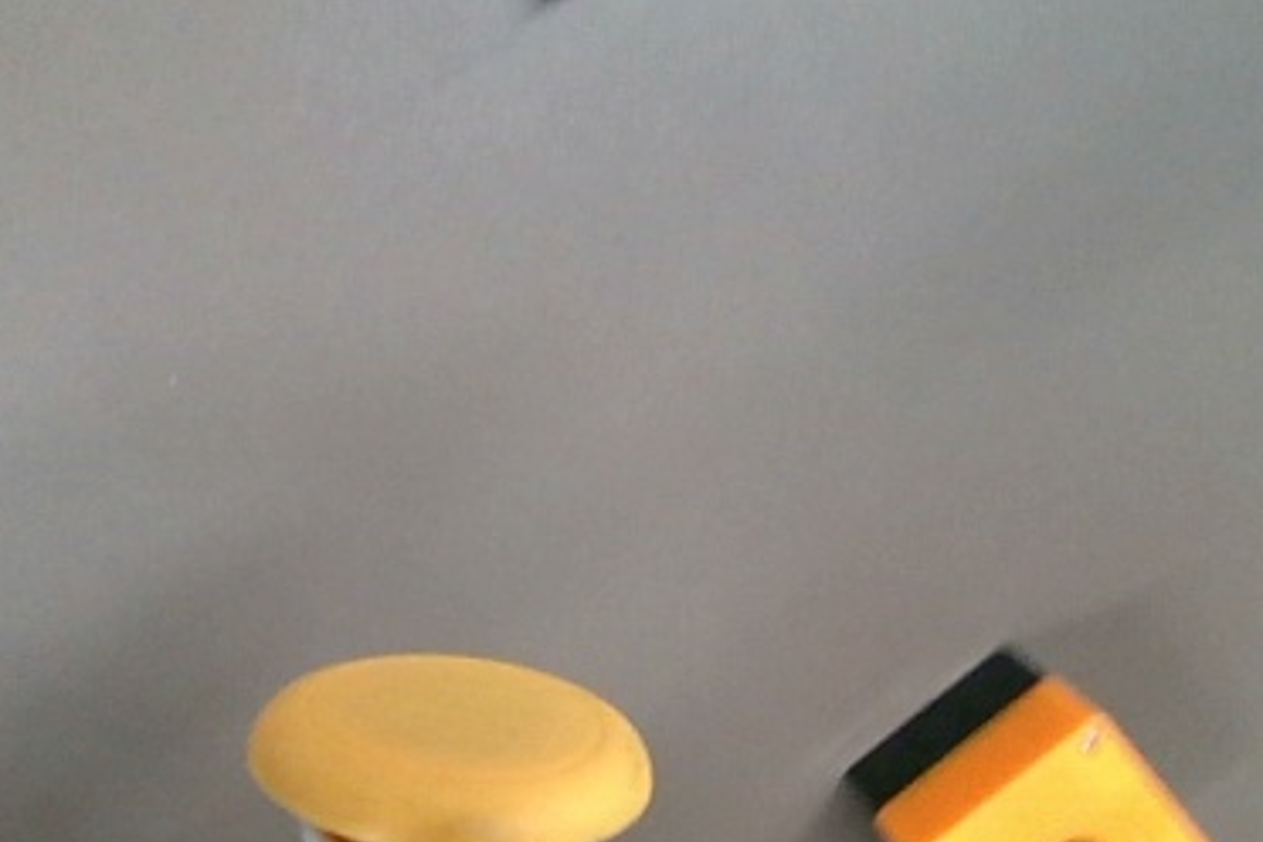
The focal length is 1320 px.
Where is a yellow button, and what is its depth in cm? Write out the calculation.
Location: (466, 769)
Edge pixels: (252, 767), (650, 767)
Apparent size = 650 − 252 = 398 px
Physical size ≈ 3.8 cm
Depth = focal length × physical size / apparent size = 1320 × 3.8 / 398 = 12.6 cm
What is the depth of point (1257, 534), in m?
0.44
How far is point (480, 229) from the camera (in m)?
0.39
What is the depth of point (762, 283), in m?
0.40
